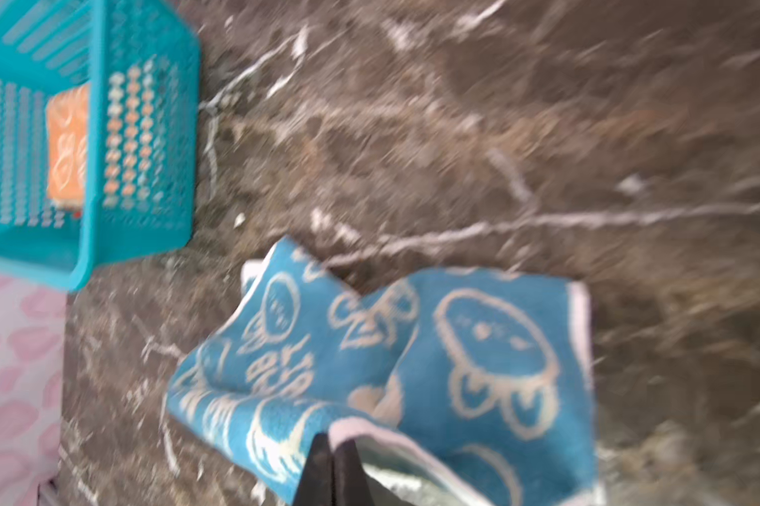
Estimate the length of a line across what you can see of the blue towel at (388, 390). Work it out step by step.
Real size ~ 26.8 cm
Edges: (183, 360), (592, 420)
Size in pixels = sqrt((592 - 183)**2 + (420 - 360)**2) = 413 px
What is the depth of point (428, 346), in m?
0.181
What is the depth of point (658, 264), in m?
0.150
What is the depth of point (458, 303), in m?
0.184
